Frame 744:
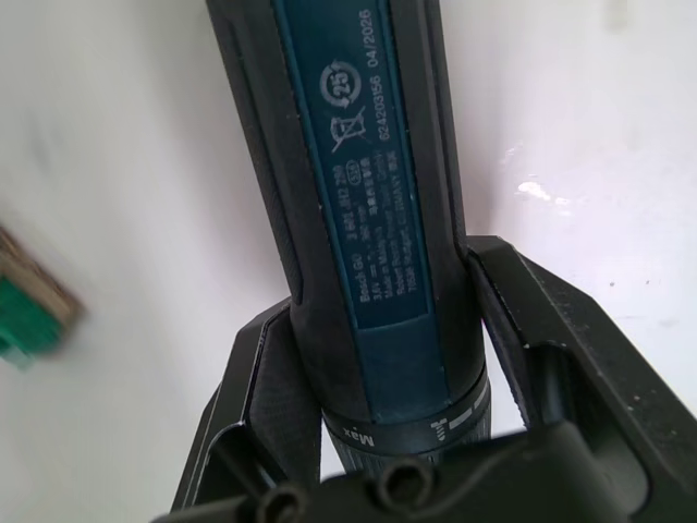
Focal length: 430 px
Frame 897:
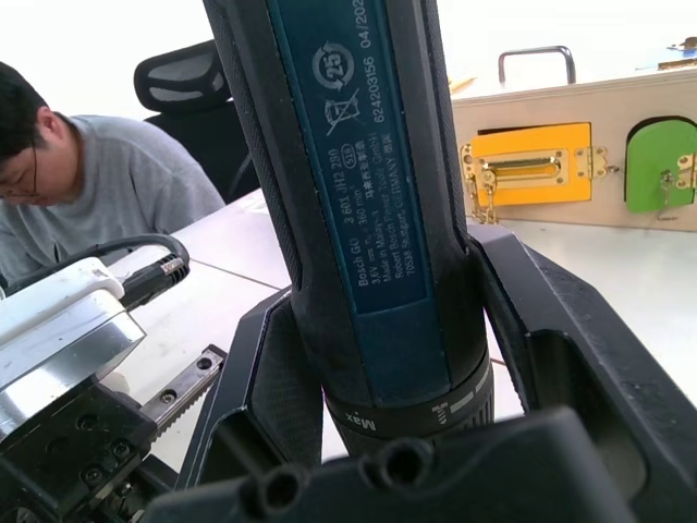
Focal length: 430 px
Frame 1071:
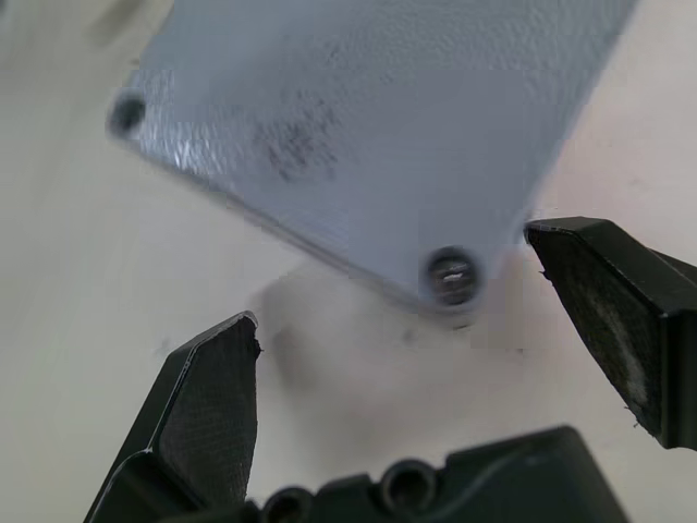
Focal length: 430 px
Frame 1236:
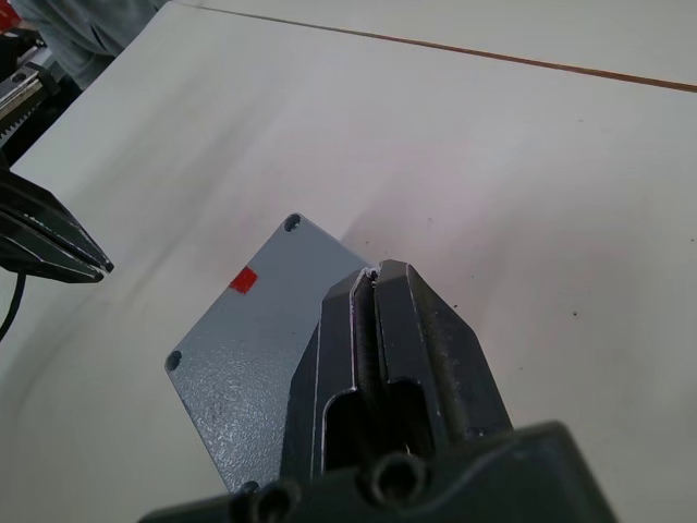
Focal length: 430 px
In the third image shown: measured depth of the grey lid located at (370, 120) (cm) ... 7.4
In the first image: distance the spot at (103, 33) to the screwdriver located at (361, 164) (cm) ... 5.9
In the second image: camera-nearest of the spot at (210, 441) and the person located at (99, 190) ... spot at (210, 441)
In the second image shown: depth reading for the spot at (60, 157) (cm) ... 78.6
